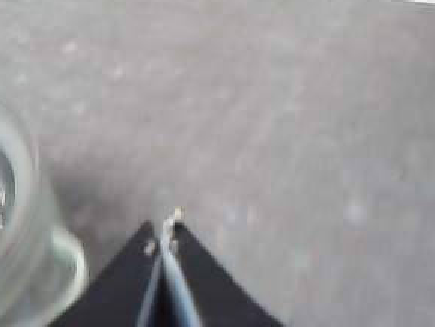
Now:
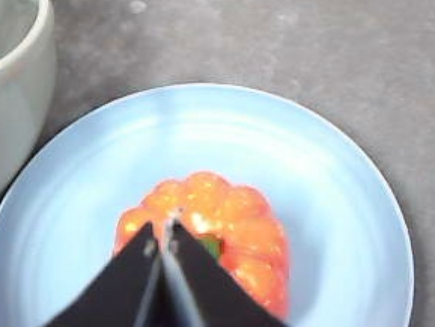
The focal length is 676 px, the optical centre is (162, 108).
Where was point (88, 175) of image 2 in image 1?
out of view
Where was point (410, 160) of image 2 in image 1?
out of view
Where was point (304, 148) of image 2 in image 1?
out of view
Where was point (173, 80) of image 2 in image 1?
hidden
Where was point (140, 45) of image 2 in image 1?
hidden
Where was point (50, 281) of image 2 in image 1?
out of view
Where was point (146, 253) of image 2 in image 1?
on the gripper
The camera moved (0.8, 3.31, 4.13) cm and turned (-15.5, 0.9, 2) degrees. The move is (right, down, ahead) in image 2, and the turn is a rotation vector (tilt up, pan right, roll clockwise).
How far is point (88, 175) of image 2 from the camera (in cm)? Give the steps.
Match in image 1: out of view, so can't triangulate
Depth by eye ≈ 37.4 cm
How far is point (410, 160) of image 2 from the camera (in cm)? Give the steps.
Match in image 1: out of view, so can't triangulate
Depth by eye ≈ 36.3 cm
